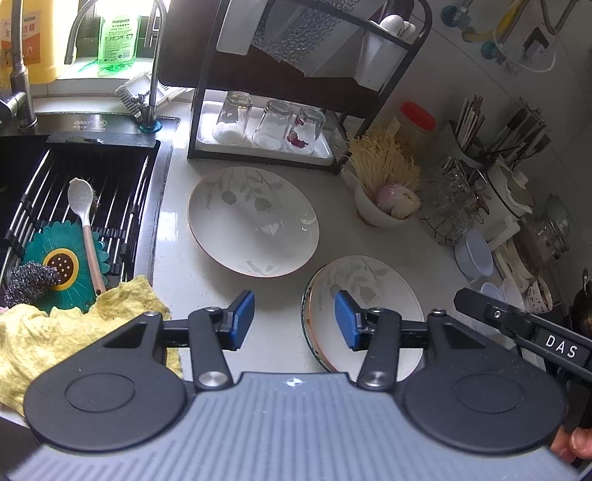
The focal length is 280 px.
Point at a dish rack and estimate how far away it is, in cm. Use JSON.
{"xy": [120, 184], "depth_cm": 43.1}
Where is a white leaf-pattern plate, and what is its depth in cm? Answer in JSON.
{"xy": [249, 218], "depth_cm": 39.8}
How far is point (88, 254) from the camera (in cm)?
32.2
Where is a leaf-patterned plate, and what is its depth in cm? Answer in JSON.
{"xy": [373, 283], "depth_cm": 38.9}
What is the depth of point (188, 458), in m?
0.034
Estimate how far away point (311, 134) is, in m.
0.510
